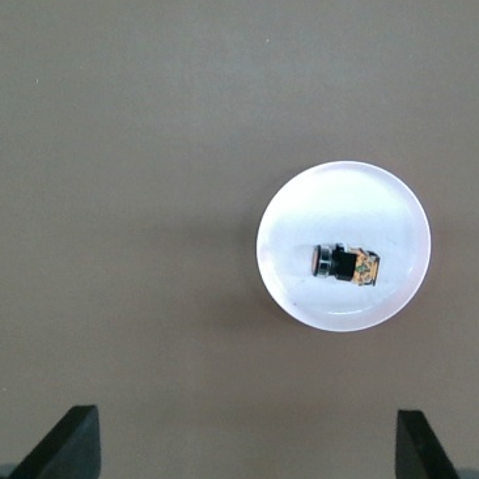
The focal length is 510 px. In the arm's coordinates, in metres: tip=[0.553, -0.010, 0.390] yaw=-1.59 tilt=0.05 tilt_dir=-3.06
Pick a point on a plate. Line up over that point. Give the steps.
Plate: at (386, 196)
Going straight down, the gripper lands at: (270, 235)
Offset right in the picture ~ 0.125 m
Offset up in the picture ~ 0.040 m
Picture right, in the arm's axes = (cos(yaw), sin(yaw)) = (cos(-1.59), sin(-1.59)) = (-0.019, -1.000)
Picture up, in the arm's axes = (-sin(yaw), cos(yaw)) = (1.000, -0.019)
Move = offset right * picture right + offset up * picture up = 0.125 * (-0.019, -1.000) + 0.040 * (1.000, -0.019) = (0.038, -0.126) m
Goal = tip + move = (0.553, -0.010) + (0.038, -0.126) = (0.591, -0.136) m
Distance to move = sqrt(0.038**2 + (-0.126)**2) = 0.132 m
Lined up before moving (within 0.02 m)? 0.132 >= 0.02, so no
